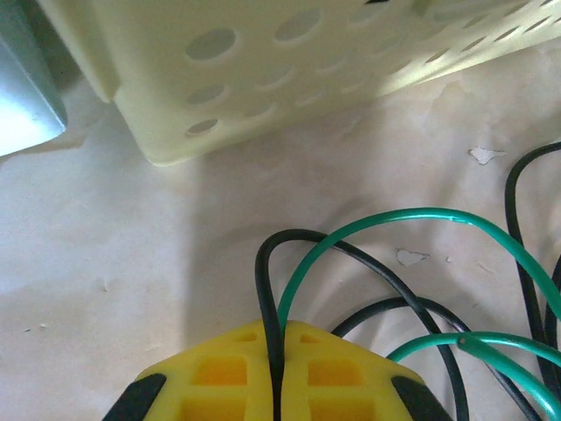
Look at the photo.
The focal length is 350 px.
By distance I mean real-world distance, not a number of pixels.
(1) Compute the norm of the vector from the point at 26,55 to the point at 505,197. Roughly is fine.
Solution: 14 centimetres.
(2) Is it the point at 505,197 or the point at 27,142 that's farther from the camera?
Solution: The point at 505,197.
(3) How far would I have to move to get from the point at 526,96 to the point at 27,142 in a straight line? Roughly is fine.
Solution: 17 centimetres.
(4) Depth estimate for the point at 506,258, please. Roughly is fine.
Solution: 12 centimetres.
